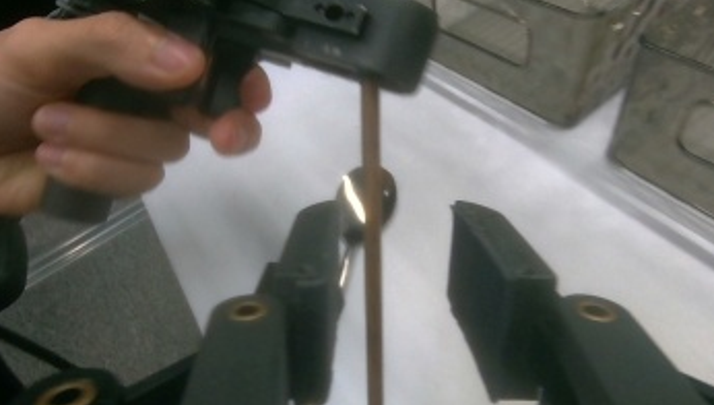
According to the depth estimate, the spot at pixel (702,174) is 21.5 centimeters from the camera.
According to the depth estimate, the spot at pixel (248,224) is 27.7 centimeters from the camera.
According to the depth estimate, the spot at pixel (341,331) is 22.2 centimeters from the camera.
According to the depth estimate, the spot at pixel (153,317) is 103.7 centimeters from the camera.
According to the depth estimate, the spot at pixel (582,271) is 22.1 centimeters from the camera.
